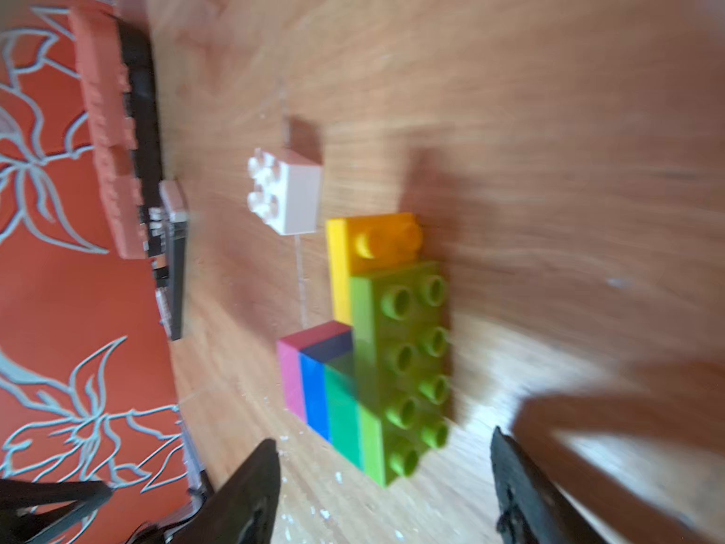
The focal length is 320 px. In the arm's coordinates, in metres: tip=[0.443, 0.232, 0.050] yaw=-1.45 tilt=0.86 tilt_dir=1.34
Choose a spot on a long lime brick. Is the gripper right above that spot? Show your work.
Long lime brick: pixel (398, 371)
Where the gripper would land: (407, 440)
Offset right in the picture ≈ -0.003 m
Offset up in the picture ≈ 0.022 m
Picture right, in the arm's axes = (cos(yaw), sin(yaw)) = (cos(-1.45), sin(-1.45)) = (0.121, -0.993)
Picture up, in the arm's axes = (-sin(yaw), cos(yaw)) = (0.993, 0.121)
Move = offset right × picture right + offset up × picture up = -0.003 × (0.121, -0.993) + 0.022 × (0.993, 0.121) = (0.021, 0.006) m
Target = tip + move = (0.443, 0.232) + (0.021, 0.006) = (0.464, 0.238) m
Length of the move = √(0.021² + 0.006²) = 0.022 m
Lined up (within 0.02 m)? 0.022 ≥ 0.02, so no
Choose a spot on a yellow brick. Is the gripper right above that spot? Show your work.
Yellow brick: pixel (369, 244)
Where the gripper would land: (407, 440)
Offset right in the picture ≈ -0.015 m
Offset up in the picture ≈ 0.057 m
Picture right, in the arm's axes = (cos(yaw), sin(yaw)) = (cos(-1.45), sin(-1.45)) = (0.121, -0.993)
Picture up, in the arm's axes = (-sin(yaw), cos(yaw)) = (0.993, 0.121)
Move = offset right × picture right + offset up × picture up = -0.015 × (0.121, -0.993) + 0.057 × (0.993, 0.121) = (0.055, 0.022) m
Target = tip + move = (0.443, 0.232) + (0.055, 0.022) = (0.498, 0.254) m
Length of the move = √(0.055² + 0.022²) = 0.059 m
Lined up (within 0.02 m)? 0.059 ≥ 0.02, so no
